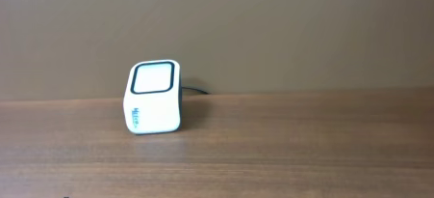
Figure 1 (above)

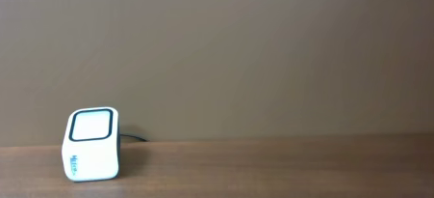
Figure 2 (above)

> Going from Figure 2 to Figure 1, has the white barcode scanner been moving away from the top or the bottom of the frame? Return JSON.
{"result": "the bottom"}
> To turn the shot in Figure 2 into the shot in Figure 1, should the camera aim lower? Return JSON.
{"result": "yes"}
